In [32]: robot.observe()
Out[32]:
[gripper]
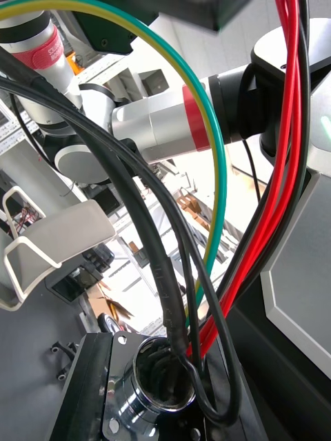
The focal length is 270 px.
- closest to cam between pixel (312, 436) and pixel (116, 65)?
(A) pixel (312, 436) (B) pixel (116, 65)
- (A) pixel (312, 436)
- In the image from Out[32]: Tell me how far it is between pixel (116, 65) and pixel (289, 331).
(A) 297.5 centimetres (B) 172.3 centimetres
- (B) 172.3 centimetres
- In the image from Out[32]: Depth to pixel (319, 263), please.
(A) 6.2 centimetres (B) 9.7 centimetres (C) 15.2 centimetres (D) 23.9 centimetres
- (C) 15.2 centimetres
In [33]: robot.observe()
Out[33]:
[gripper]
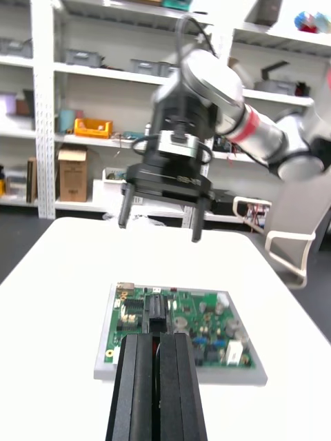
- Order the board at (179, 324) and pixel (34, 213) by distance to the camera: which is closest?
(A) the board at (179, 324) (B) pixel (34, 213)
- (A) the board at (179, 324)
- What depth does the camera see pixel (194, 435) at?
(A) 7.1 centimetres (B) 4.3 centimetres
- (A) 7.1 centimetres
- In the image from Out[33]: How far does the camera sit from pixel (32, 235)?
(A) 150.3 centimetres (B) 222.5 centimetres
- (B) 222.5 centimetres
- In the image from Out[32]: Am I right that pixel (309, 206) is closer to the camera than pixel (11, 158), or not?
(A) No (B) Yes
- (B) Yes
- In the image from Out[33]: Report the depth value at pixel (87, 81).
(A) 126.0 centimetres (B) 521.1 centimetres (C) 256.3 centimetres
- (C) 256.3 centimetres
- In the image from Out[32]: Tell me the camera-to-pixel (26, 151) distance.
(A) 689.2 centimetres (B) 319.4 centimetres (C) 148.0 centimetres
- (C) 148.0 centimetres
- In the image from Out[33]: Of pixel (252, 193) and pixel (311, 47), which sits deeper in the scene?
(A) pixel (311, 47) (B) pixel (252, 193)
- (B) pixel (252, 193)
